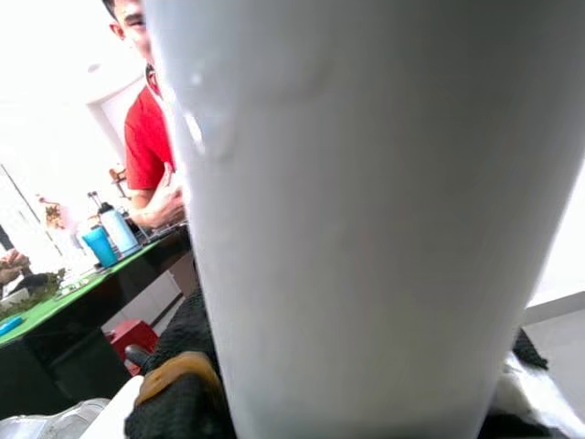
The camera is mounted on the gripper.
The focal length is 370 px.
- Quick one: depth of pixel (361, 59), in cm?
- 3.9 cm
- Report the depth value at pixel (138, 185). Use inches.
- 42.9 in
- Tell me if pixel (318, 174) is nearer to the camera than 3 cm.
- No
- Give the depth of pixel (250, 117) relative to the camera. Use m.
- 0.044 m
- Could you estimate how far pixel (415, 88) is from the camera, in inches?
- 1.6 in
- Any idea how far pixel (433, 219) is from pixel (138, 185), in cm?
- 115.4 cm
